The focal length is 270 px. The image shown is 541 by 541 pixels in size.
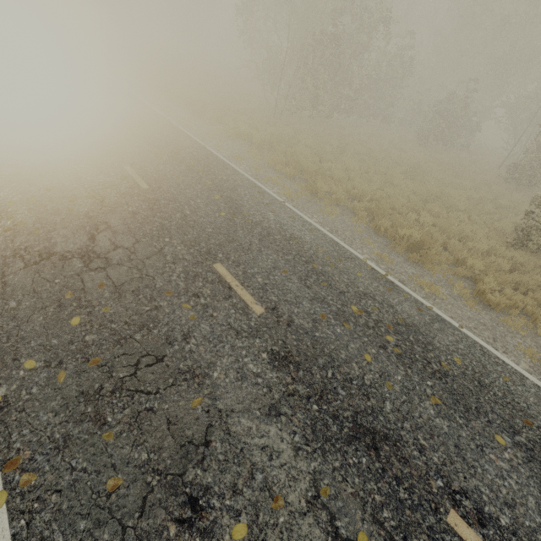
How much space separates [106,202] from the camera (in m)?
6.43

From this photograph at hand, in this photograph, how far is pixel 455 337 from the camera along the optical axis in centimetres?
554

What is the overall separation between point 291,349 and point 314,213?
557 centimetres

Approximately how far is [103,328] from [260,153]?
411 inches

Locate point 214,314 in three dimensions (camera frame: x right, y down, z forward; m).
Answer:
(-0.96, 0.74, 4.62)

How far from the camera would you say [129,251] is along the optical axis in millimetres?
5348

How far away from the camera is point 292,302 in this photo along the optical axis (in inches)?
205

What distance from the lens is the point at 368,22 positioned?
16.0m

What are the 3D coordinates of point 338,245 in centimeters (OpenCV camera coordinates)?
(184, -68, 732)

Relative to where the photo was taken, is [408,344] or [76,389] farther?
[408,344]

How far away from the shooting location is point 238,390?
12.3ft

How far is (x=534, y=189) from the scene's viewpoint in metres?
16.6

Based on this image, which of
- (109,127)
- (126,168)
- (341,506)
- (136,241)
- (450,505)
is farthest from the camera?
(109,127)

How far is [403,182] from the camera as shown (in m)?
12.5

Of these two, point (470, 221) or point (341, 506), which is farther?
point (470, 221)

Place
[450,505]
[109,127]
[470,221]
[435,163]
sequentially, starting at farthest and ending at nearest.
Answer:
[435,163], [470,221], [109,127], [450,505]

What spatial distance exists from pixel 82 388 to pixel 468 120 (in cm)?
2838

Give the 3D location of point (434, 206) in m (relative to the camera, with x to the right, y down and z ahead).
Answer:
(6.47, -2.53, 10.70)

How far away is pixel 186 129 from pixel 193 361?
11.9 metres

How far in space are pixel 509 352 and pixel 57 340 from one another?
836 cm

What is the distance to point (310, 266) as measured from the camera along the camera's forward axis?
6227 mm

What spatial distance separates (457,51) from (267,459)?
111ft

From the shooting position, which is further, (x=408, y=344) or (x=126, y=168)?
(x=126, y=168)
